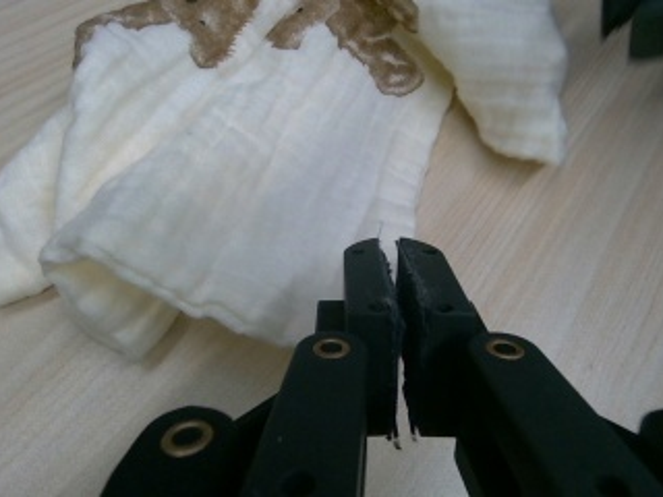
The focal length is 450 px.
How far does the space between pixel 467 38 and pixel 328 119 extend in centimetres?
6.1

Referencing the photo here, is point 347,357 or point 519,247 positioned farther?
point 519,247

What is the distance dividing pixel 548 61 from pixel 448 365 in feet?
0.458

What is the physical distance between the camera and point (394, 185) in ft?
0.543

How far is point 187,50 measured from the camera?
155 mm

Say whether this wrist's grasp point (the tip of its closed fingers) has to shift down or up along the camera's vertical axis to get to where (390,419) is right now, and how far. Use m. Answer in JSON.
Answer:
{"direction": "down", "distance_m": 0.022}

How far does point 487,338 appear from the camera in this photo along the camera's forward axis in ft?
0.235

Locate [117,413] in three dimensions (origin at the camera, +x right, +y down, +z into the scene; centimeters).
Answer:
(-5.7, 4.4, 12.2)

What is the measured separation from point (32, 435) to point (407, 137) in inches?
6.01

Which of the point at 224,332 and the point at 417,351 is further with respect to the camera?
the point at 224,332

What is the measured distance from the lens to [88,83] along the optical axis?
0.133m

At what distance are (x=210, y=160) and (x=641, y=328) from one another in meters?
0.157

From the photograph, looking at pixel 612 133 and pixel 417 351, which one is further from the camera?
pixel 612 133

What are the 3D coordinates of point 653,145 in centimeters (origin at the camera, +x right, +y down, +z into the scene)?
(14.7, -4.7, 19.7)

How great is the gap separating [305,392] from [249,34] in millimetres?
147

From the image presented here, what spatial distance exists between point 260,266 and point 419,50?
128mm

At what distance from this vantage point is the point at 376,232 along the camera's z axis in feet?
0.499

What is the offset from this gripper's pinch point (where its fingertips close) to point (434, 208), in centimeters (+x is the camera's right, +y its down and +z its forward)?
(2.4, -2.3, 5.3)

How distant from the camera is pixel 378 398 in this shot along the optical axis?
0.076 metres

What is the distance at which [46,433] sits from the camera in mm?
118

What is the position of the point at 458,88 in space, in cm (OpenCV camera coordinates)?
(5.2, -6.6, 18.2)

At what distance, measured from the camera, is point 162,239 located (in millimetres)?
121

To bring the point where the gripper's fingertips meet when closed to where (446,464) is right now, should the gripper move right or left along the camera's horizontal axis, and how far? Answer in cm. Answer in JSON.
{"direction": "right", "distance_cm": 1.8}

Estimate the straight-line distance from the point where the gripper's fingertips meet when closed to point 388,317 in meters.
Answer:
0.037

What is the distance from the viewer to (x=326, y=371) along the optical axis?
66 mm

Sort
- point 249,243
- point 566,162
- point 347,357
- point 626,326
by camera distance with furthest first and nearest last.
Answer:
point 566,162
point 626,326
point 249,243
point 347,357

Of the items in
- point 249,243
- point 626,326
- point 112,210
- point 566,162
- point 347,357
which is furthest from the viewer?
point 566,162
